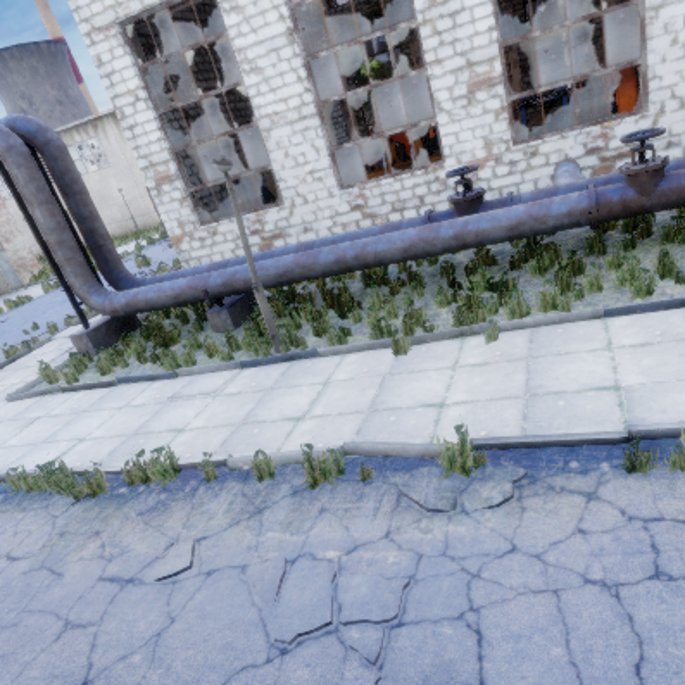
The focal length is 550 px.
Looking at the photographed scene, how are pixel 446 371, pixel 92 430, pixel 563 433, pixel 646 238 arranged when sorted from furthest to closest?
pixel 646 238, pixel 92 430, pixel 446 371, pixel 563 433

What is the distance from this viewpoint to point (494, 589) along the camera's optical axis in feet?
12.8

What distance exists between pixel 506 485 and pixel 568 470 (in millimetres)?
610

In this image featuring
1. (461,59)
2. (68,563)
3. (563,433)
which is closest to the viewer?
(563,433)

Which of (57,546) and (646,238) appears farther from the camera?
(646,238)

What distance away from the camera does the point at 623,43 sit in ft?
87.4

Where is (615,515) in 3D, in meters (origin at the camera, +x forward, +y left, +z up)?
(4.22, -2.22, -1.41)

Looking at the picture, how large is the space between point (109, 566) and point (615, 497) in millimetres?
4969

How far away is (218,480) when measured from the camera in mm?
6639

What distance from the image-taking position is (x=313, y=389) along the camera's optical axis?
27.3ft

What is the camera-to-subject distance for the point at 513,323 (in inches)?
318

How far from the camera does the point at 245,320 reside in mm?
12864

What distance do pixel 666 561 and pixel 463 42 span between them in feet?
39.8

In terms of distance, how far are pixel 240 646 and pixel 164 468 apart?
3.20 m

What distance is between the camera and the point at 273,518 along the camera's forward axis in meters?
5.59

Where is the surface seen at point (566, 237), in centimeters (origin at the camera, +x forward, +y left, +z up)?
(1169, -479, 218)

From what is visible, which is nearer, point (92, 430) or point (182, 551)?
point (182, 551)

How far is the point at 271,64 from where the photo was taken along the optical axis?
14.3 meters

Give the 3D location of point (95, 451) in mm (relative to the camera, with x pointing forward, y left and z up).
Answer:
(8557, 3722, -1702)

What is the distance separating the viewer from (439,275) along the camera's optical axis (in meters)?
11.8

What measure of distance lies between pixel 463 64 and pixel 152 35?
993 centimetres

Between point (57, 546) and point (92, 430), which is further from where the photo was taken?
point (92, 430)

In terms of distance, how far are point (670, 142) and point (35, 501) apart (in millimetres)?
13815
